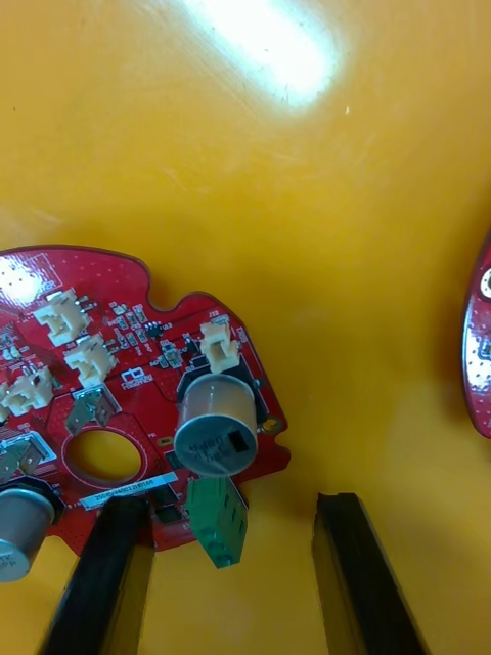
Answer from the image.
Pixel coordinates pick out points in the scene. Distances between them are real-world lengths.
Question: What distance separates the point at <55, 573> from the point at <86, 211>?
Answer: about 0.11 metres

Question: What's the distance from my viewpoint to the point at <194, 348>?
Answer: about 0.09 metres

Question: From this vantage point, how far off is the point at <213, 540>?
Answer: about 0.09 metres

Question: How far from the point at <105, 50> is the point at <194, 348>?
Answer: about 0.06 metres

